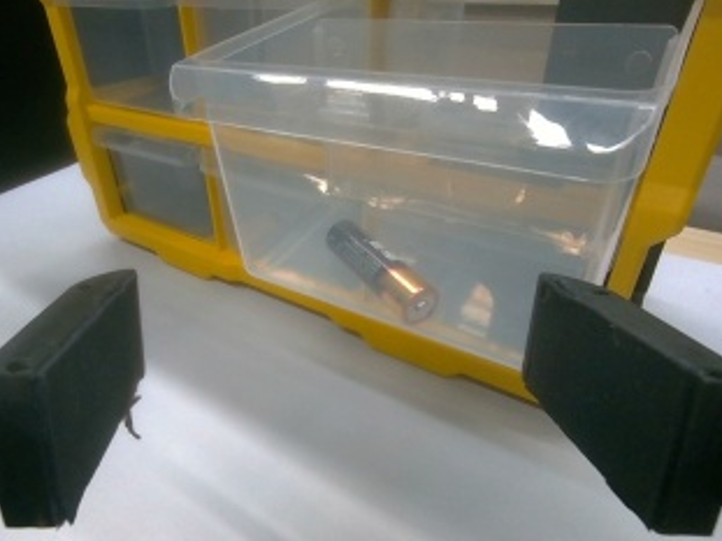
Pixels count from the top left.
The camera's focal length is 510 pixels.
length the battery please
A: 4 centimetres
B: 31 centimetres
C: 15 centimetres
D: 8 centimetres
A
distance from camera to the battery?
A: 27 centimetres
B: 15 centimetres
B
